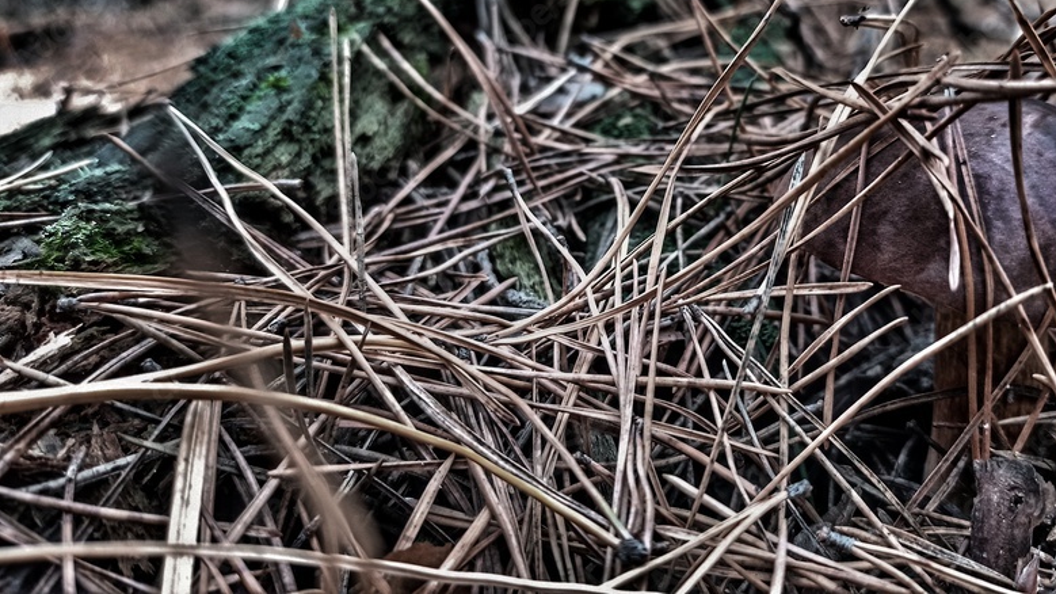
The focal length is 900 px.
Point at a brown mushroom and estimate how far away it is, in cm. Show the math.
Position in the image: (942, 259)
Edge pixels: (991, 105), (1011, 577)
Size in pixels = √((1011 − 991)² + (577 − 105)²) = 472 px
True size ≈ 7.9 cm
Depth = focal length × true size ÷ size in pixels = 900 × 7.9 ÷ 472 = 15.1 cm
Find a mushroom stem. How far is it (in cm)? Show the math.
Position in the image: (979, 381)
Edge pixels: (972, 457), (988, 324)
Size in pixels = √((988 − 972)² + (457 − 324)²) = 134 px
True size ≈ 2.5 cm
Depth = focal length × true size ÷ size in pixels = 900 × 2.5 ÷ 134 = 16.8 cm
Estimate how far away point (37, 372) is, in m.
0.14
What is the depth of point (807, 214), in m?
0.16
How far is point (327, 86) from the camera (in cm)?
20.9
